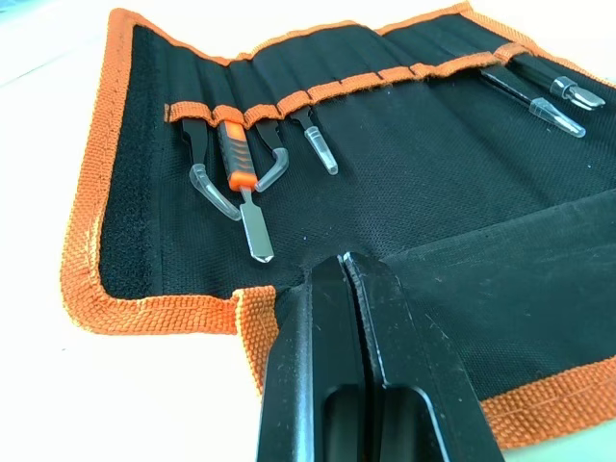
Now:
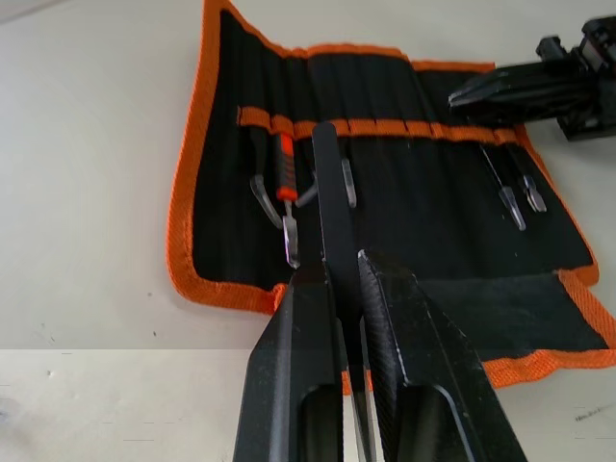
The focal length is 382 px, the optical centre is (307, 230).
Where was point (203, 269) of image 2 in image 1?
[117, 286]
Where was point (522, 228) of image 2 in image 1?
[580, 135]
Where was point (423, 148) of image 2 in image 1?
[410, 91]
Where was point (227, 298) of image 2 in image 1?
[156, 318]
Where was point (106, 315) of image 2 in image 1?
out of view
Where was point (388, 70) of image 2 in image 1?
[344, 38]
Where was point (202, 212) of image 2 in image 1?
[117, 216]
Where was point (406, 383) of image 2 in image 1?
on the gripper
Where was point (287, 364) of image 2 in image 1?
on the gripper
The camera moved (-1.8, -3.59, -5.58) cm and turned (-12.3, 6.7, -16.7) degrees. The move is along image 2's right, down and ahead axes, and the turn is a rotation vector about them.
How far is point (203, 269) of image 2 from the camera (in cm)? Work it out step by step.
Same point in image 1: (117, 286)
Lens distortion: small
Without the rotation = (117, 286) rotated by (12.3, -6.7, 16.7) degrees = (60, 137)
Disparity in x = 60 - 203 = -143 px
Pixels from centre = 60 - 307 = -247 px
Depth = (focal length * move right - pixels from centre * move ahead) / disparity = (382 * (-1.8) - (-247) * (-5.58)) / (-143) = (-687.6 - 1378.26) / (-143) = -2065.86 / (-143) = 14.4 cm
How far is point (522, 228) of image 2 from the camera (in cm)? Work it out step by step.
Same point in image 1: (580, 135)
Lens distortion: small
Without the rotation = (580, 135) rotated by (12.3, -6.7, 16.7) degrees = (557, 132)
Disparity in y = 132 - 228 = -96 px
Pixels from centre = 132 - 230 = -98 px
Depth = (focal length * move down - pixels from centre * move ahead) / disparity = (382 * (-3.59) - (-98) * (-5.58)) / (-96) = (-1371.38 - 546.84) / (-96) = -1918.22 / (-96) = 20.0 cm
